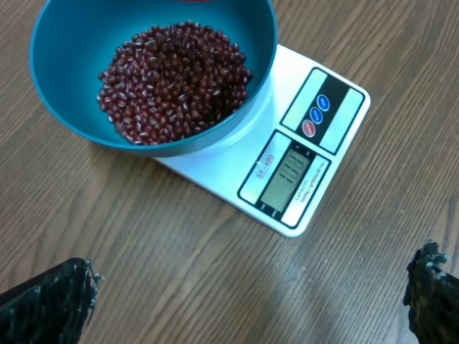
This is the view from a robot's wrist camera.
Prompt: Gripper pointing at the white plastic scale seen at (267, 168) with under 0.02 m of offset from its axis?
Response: No.

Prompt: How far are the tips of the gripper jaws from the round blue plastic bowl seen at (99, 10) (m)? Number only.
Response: 0.261

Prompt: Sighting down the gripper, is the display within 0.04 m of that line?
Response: No.

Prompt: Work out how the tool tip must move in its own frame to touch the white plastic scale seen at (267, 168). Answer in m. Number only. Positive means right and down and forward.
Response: [0.011, 0.055, 0.175]

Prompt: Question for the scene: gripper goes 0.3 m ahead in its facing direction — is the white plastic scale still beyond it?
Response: No.

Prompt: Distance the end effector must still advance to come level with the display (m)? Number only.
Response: 0.167

